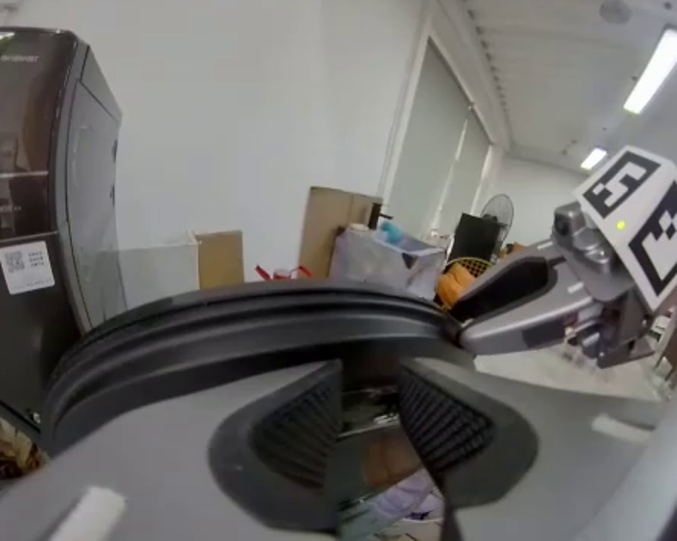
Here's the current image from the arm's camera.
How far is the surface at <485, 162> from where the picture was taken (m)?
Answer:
approximately 3.766 metres
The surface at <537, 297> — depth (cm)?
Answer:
approximately 12.5 centimetres
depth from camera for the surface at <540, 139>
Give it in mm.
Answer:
approximately 2865 millimetres
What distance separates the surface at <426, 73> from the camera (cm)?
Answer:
approximately 150.6 centimetres
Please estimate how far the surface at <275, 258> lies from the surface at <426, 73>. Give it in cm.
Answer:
approximately 200.8 centimetres
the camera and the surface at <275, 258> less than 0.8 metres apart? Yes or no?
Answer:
no
